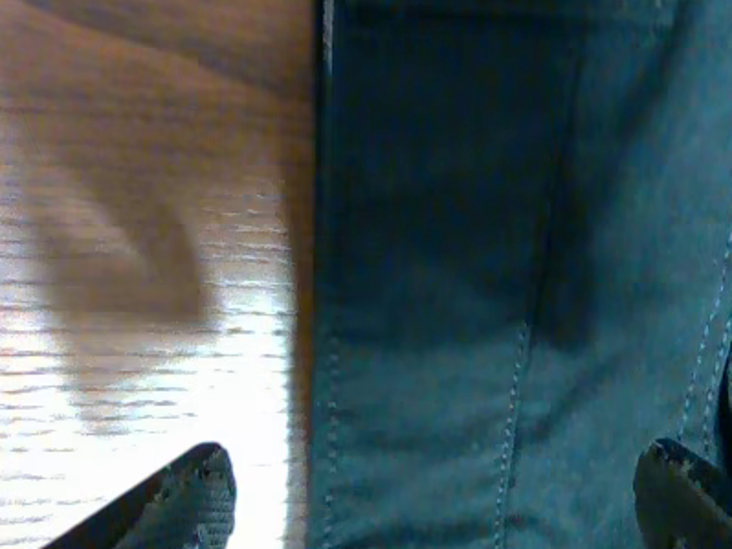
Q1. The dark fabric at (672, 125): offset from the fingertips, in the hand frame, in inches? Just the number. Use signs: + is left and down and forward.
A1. (-2.2, -1.6, 2.6)

